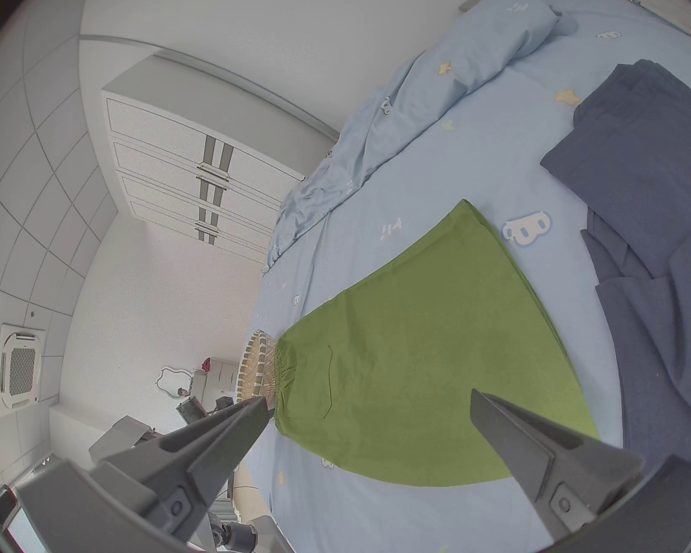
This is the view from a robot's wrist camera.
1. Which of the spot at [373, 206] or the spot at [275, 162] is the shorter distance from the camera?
the spot at [373, 206]
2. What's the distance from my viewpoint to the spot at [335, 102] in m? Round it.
1.27m
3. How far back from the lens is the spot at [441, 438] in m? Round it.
0.16m
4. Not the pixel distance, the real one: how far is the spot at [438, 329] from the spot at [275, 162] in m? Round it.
1.35m
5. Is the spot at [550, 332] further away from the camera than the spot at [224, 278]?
no
